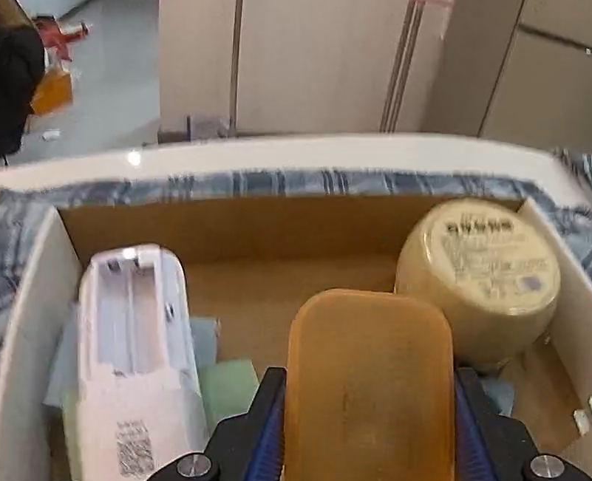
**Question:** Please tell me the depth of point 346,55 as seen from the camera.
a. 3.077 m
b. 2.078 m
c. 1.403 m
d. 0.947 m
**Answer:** c

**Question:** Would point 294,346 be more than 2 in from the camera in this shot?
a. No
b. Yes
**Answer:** b

